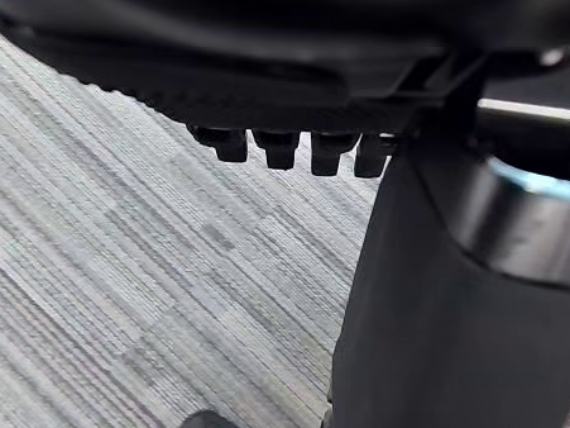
From where the picture was taken, pixel (430, 50) is about 45 millimeters away.
Between pixel (338, 388) and pixel (89, 394), the one closer to the camera is pixel (338, 388).
Of the two, pixel (68, 86) and pixel (8, 398), the farther is pixel (68, 86).
In this image, the depth of pixel (24, 61) is roughly 556 millimeters.
The scene depth at pixel (149, 304) is 491 millimeters.
The estimated distance from pixel (68, 86) to pixel (8, 398) is 401 millimeters.
